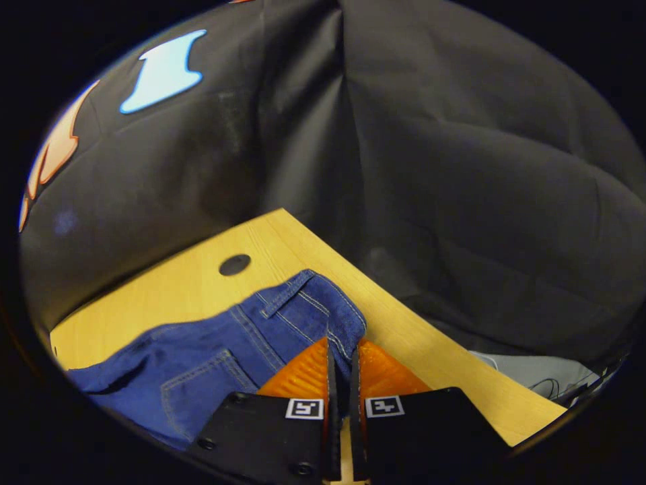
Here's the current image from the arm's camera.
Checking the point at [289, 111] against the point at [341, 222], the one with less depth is the point at [289, 111].
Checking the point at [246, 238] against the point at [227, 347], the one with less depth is the point at [227, 347].
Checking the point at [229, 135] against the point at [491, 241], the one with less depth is the point at [229, 135].
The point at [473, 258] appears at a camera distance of 458 mm.
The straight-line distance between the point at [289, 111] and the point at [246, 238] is 303 mm.
